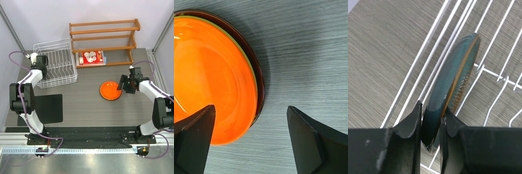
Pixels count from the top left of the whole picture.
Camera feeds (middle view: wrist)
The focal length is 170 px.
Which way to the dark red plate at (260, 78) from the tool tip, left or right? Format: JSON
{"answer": "right"}
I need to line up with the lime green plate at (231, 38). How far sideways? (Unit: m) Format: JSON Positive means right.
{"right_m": -0.017}
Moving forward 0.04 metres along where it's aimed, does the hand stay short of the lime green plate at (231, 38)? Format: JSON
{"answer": true}
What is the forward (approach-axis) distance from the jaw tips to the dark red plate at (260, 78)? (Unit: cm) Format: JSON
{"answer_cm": 3.4}
